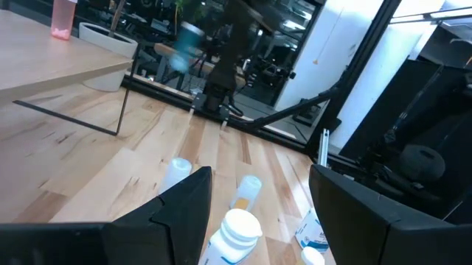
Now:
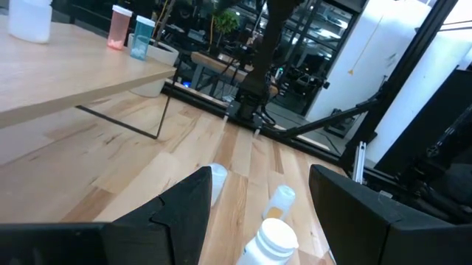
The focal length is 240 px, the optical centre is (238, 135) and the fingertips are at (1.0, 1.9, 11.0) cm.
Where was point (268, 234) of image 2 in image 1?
[231, 225]
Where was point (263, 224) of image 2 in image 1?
[227, 215]
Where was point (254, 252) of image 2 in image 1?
[218, 243]
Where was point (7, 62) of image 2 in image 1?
out of view
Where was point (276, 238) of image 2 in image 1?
[239, 228]
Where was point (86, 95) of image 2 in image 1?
[29, 88]
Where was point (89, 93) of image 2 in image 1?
[32, 86]
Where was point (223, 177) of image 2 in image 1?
[187, 171]
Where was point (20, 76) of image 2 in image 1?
out of view
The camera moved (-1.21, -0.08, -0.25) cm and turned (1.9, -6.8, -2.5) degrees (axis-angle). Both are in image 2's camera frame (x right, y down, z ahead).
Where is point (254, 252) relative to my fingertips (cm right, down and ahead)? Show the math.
Match in image 1: (218, 243)
Lens distortion: small
With the camera's turn undone = (218, 243) rotated by (-1.9, 6.8, 2.5) degrees = (242, 252)
Parallax in x = 242 − 254 = -12 px
Pixels from centre = 242 − 238 = 4 px
Depth = (focal length × move right − pixels from centre × move ahead) ÷ parallax = (240 × (-1.21) − 4 × (-0.25)) ÷ (-12) = (-290.4 − (-1)) ÷ (-12) = -289.4 ÷ (-12) = 24.1 cm
Right of the camera ≈ 1.6 cm
Down from the camera ≈ 11.9 cm
Offset = (right, down, depth) − fingertips = (1.6, 11.9, 24.1) − (1.0, 1.9, 11.0) = (0.6, 10.0, 13.1) cm
Between the fingers? no
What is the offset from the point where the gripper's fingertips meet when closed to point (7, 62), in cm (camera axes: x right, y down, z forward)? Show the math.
Match in image 1: out of view, so can't triangulate
Depth ≈ 18.6 cm
Right of the camera ≈ -18.2 cm
Down from the camera ≈ -5.7 cm
Offset = (right, down, depth) − fingertips = (-18.2, -5.7, 18.6) − (1.0, 1.9, 11.0) = (-19.2, -7.6, 7.6) cm
Between the fingers? no
